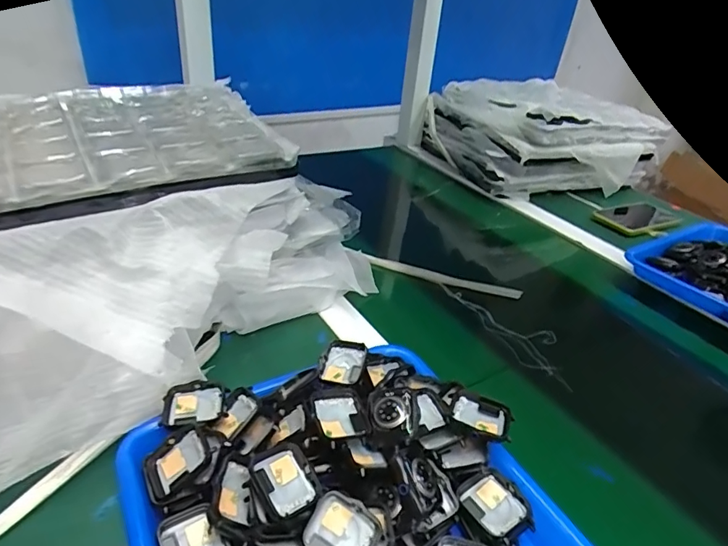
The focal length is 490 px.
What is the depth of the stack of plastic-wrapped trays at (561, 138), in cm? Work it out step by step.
Endpoints: (422, 138), (668, 138)
True size ≈ 48.8 cm
Size in pixels = 668 − 422 = 246 px
Depth = focal length × true size / size in pixels = 490 × 48.8 / 246 = 97.2 cm
